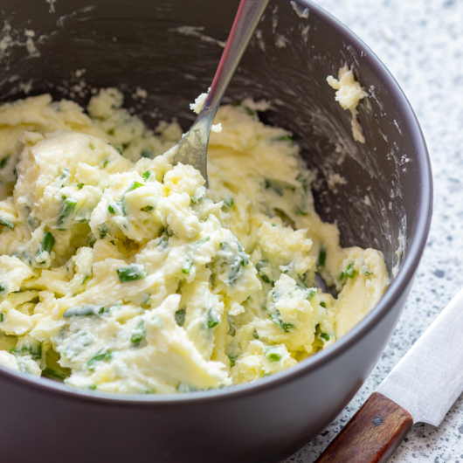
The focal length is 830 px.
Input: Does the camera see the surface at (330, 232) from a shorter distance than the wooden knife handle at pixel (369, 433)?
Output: Nope.
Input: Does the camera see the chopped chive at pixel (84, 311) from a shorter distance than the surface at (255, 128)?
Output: Yep.
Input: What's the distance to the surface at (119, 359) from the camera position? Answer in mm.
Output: 292 mm.
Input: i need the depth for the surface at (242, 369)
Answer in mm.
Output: 321 mm.
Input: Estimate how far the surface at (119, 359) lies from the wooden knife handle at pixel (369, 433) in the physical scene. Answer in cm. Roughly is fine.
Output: 10 cm.
